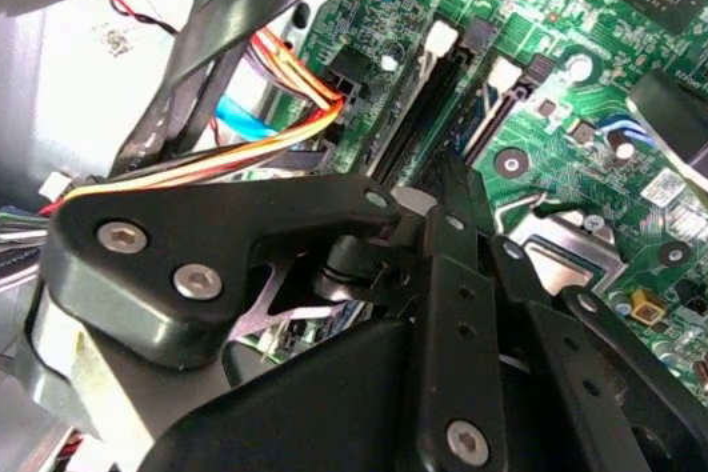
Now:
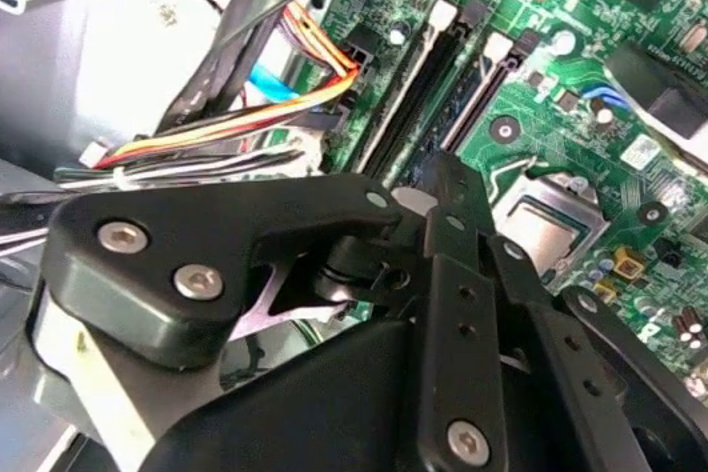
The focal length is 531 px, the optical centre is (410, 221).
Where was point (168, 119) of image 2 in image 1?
[121, 162]
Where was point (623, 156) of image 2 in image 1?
[643, 192]
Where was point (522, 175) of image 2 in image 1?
[530, 213]
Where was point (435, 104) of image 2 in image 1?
[432, 135]
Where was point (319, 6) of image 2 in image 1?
[301, 25]
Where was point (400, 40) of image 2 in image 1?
[393, 66]
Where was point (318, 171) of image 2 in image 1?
hidden
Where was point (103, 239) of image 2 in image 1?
on the gripper
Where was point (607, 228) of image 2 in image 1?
[624, 270]
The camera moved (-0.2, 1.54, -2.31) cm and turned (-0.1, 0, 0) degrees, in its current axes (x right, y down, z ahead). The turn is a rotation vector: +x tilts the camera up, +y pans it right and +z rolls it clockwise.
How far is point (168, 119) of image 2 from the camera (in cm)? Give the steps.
Match in image 1: (121, 162)
Lens distortion: small
Without the rotation = (121, 162) rotated by (0.1, 0, 0) degrees = (121, 161)
Shift in x = 121 - 168 = -47 px
Pixels from centre = 121 - 410 = -289 px
Depth = (focal length * move right - pixels from centre * move ahead) / shift = (531 * (-0.2) - (-289) * (-2.31)) / (-47) = (-106.2 - 667.59) / (-47) = -773.79 / (-47) = 16.5 cm
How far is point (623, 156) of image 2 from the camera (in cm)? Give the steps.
Match in image 1: (643, 192)
Lens distortion: small
Without the rotation = (643, 192) rotated by (0.1, 0, 0) degrees = (643, 191)
Shift in y = 191 - 156 = 35 px
Pixels from centre = 191 - 221 = -30 px
Depth = (focal length * move down - pixels from centre * move ahead) / shift = (531 * 1.54 - (-30) * (-2.31)) / 35 = (817.74 - 69.3) / 35 = 748.44 / 35 = 21.4 cm
